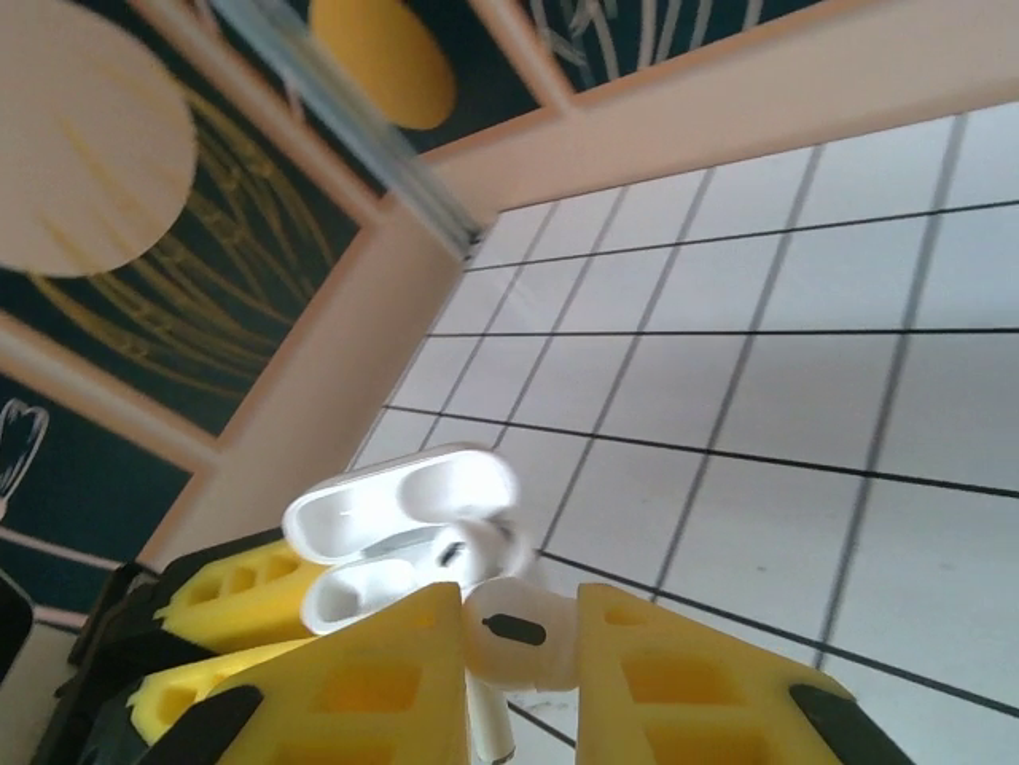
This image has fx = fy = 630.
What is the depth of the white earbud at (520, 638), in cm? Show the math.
Physical size ~ 1.5 cm
Endpoints: (520, 579), (520, 689)
Apparent size = 689 - 579 = 110 px
Depth = focal length * physical size / apparent size = 630 * 1.5 / 110 = 8.6 cm
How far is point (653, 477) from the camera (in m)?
0.44
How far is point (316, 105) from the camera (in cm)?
73.0
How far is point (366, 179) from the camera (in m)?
0.79
